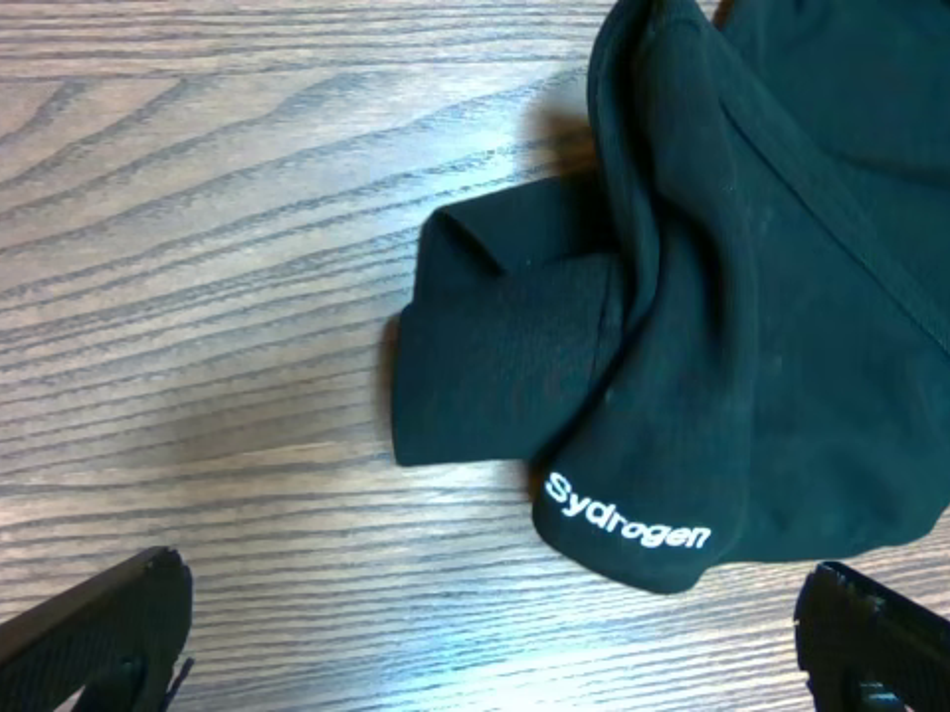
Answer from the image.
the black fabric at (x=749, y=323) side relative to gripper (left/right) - Right.
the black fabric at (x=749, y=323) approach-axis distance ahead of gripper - 7.4 centimetres.
